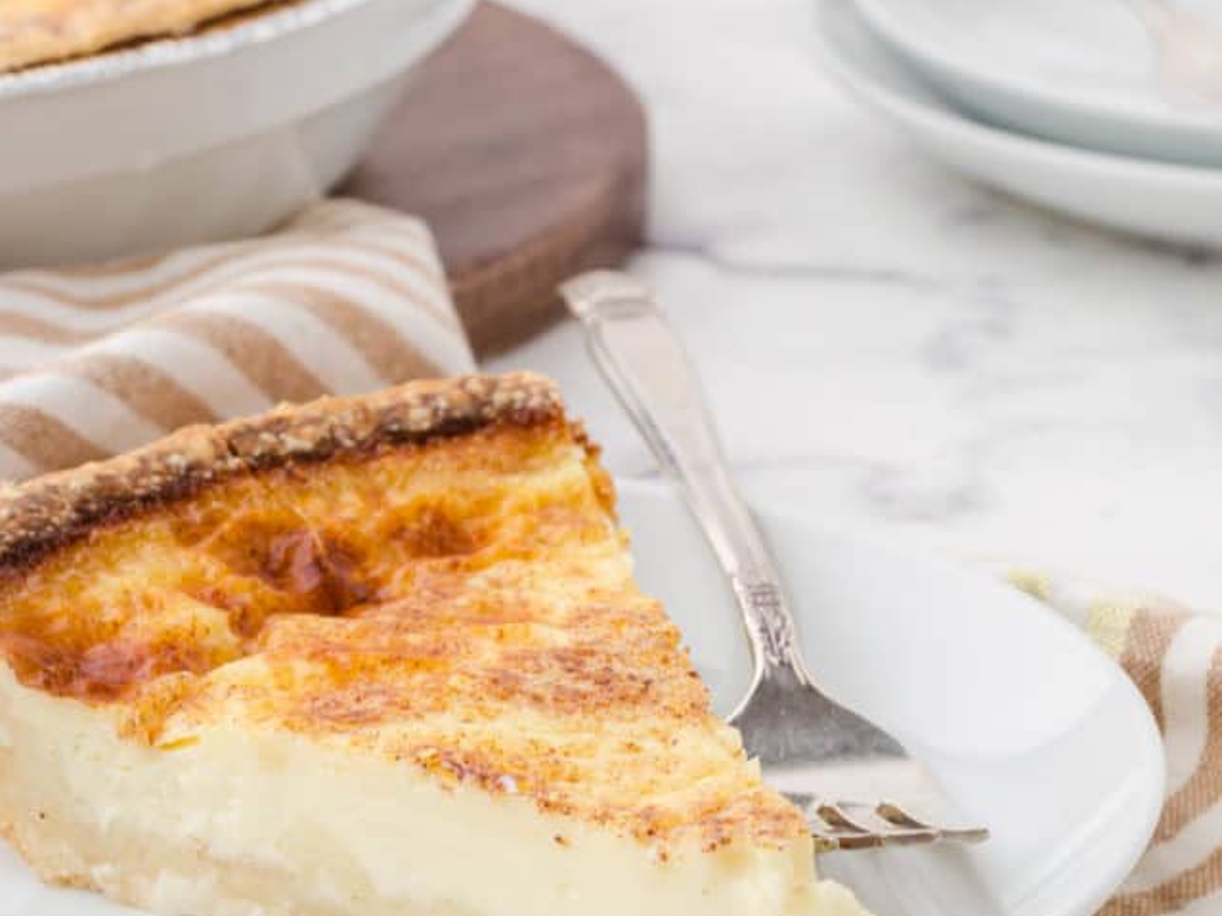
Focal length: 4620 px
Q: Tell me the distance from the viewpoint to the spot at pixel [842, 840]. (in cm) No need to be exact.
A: 52cm
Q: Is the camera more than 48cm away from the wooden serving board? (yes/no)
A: yes
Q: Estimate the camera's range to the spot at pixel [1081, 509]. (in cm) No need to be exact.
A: 63cm
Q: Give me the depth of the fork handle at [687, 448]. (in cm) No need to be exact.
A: 59cm
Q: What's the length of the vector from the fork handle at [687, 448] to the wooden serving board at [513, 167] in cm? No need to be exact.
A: 15cm
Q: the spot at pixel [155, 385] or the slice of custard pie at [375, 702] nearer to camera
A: the slice of custard pie at [375, 702]
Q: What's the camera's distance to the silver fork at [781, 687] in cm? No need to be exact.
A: 54cm
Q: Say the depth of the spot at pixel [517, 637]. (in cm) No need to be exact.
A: 53cm
